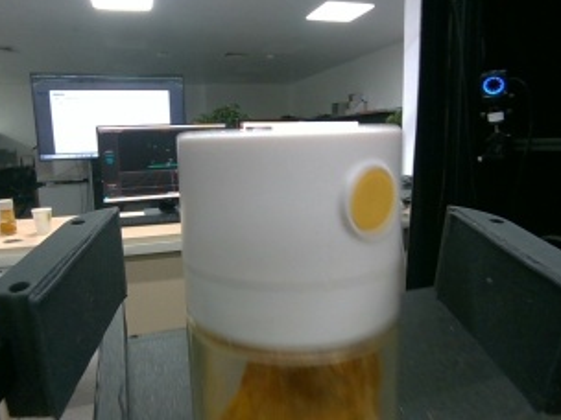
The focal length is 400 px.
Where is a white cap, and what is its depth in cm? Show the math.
Location: (294, 249)
Edge pixels: (289, 132), (297, 346)
Span in the image = sqrt((297 - 289)^2 + (346 - 132)^2) = 214 px
Physical span ≈ 4.4 cm
Depth = focal length * physical span / span in the image = 400 * 4.4 / 214 = 8.2 cm
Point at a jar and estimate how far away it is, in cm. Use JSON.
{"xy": [6, 210], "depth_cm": 165.7}
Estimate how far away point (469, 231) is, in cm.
8.9
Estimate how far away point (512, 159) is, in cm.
111.3
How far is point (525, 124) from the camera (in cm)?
107.4
